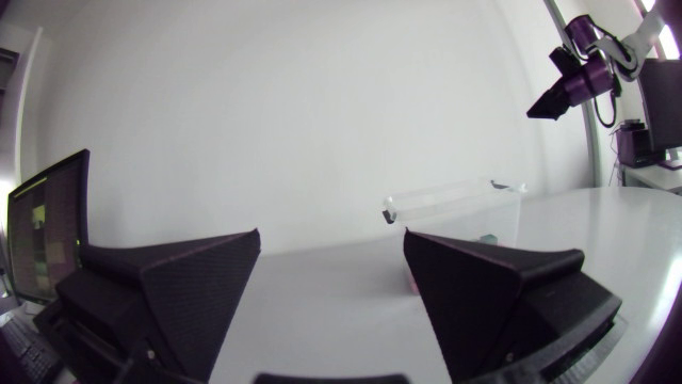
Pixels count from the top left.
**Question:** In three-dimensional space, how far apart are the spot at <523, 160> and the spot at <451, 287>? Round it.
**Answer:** 107 cm.

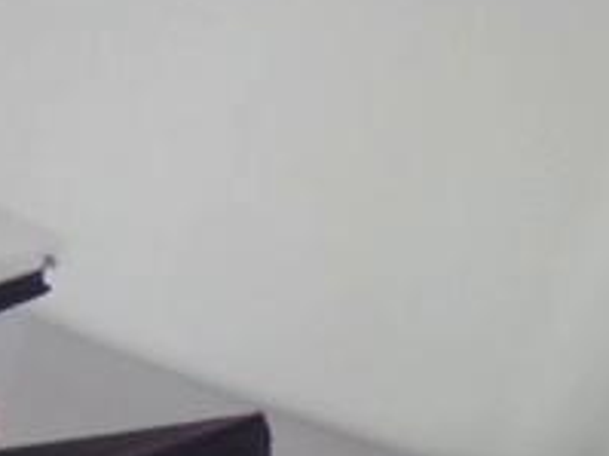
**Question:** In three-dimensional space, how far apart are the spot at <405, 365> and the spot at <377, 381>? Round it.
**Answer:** 4 cm.

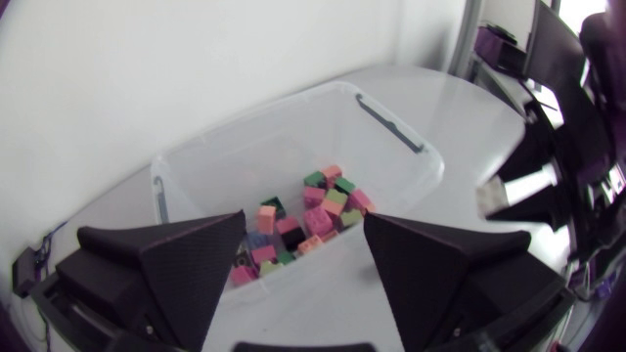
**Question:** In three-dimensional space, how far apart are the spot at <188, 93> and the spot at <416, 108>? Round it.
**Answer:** 58 cm.

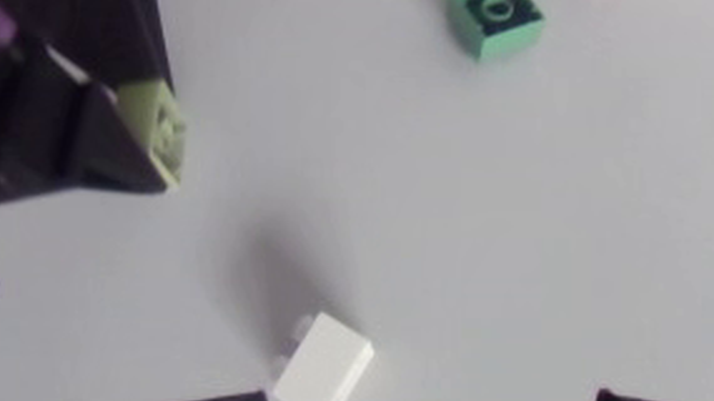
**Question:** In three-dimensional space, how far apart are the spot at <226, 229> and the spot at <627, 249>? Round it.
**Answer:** 16 cm.

